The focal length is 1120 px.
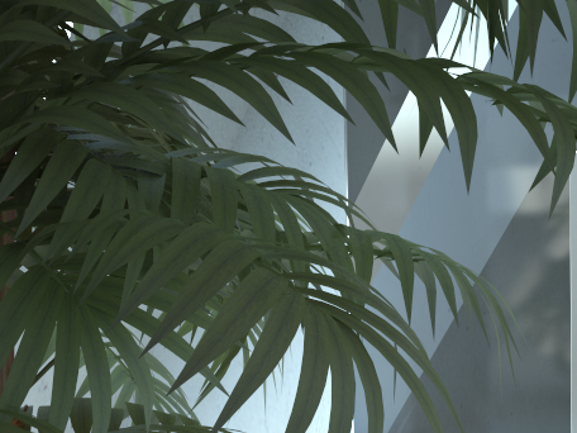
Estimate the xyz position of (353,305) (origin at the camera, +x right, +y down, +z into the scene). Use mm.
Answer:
(24, 33, 413)

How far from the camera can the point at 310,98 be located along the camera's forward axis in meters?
2.15

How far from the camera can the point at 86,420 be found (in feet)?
2.29

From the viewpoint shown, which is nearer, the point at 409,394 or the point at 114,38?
the point at 114,38

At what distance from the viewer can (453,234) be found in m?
1.88

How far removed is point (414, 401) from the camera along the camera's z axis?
77.4 inches

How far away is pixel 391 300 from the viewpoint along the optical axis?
78.8 inches

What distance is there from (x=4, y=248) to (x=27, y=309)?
0.04 m

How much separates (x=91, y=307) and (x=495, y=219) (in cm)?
136

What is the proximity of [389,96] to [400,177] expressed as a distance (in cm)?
14

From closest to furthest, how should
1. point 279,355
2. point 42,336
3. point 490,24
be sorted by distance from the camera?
point 279,355
point 42,336
point 490,24

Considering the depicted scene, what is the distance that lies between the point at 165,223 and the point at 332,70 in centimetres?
10

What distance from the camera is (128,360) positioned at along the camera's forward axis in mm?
518

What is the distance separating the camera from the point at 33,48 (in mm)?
593

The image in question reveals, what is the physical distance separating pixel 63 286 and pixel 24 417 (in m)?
0.10

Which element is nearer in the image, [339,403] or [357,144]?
[339,403]

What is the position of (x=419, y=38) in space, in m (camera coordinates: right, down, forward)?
(0.22, -0.30, 1.93)

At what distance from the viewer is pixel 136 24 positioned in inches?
20.1

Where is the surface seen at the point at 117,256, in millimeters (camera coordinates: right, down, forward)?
(-63, 15, 418)

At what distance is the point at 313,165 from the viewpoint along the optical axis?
7.04 ft

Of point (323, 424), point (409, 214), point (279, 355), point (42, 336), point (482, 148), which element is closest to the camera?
point (279, 355)

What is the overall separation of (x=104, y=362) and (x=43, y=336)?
3 centimetres

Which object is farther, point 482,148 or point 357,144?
point 357,144
